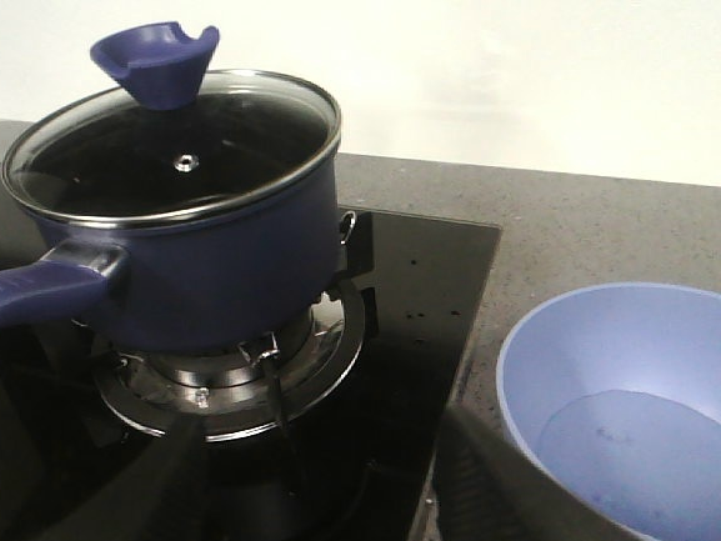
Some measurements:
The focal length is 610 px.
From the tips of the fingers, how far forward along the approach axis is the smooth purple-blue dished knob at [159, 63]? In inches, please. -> 7.5in
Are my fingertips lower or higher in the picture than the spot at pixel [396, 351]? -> lower
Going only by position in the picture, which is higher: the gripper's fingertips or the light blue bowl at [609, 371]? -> the light blue bowl at [609, 371]
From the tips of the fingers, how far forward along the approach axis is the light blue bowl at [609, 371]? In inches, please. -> 7.6in
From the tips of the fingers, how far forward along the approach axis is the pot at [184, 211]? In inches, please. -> 6.1in
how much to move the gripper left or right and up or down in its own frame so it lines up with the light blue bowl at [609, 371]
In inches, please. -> right 6.1in, down 3.5in
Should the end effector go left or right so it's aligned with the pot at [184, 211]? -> left
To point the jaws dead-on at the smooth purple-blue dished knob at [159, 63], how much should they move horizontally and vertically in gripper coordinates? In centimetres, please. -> left 7.1cm, up 6.8cm
